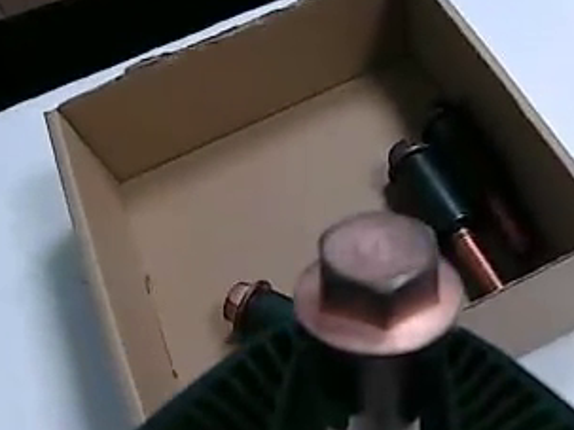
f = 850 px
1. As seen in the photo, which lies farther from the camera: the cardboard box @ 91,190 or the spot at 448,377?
the cardboard box @ 91,190
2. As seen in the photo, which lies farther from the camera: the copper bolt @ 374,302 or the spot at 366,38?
the spot at 366,38
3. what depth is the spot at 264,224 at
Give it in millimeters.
341 millimeters
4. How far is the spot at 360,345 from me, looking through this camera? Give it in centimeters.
11.3 centimeters
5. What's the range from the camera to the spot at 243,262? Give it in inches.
13.1 inches
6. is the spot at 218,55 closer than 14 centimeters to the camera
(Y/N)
N
